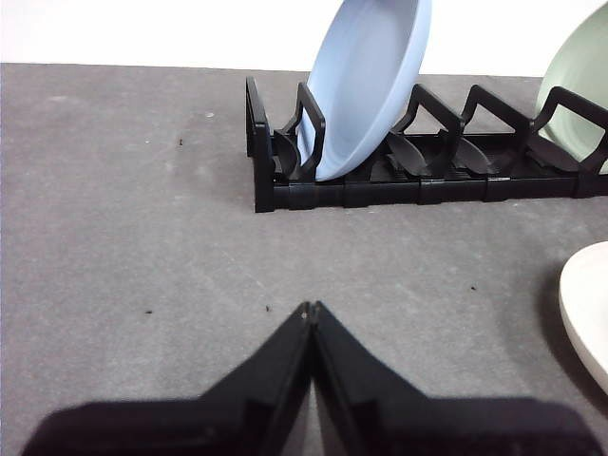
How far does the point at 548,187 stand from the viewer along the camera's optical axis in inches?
16.54

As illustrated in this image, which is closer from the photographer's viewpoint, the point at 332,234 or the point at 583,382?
the point at 583,382

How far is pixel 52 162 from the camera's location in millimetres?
407

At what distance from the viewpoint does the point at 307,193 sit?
370 millimetres

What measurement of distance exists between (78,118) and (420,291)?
424 mm

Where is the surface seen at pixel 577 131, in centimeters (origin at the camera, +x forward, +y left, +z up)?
(48.1, -29.5, 10.8)

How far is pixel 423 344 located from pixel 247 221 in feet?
0.56

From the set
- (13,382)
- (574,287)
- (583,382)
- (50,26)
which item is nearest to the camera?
(13,382)

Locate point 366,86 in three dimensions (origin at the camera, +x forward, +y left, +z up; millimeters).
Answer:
(388, -49, 128)

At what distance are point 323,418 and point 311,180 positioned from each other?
0.28 metres

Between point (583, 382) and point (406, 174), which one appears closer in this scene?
point (583, 382)

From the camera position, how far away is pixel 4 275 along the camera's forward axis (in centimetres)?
28.5

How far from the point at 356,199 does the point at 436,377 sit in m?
0.18

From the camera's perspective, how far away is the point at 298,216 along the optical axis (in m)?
0.37

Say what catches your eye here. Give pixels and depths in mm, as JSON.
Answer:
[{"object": "rack", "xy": [313, 185], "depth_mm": 371}, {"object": "blue plate", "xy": [366, 85], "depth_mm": 388}, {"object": "green plate", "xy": [584, 77], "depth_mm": 493}]

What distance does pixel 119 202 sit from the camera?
36.3 centimetres

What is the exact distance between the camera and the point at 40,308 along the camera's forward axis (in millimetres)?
265

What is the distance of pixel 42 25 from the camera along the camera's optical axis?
61.6cm
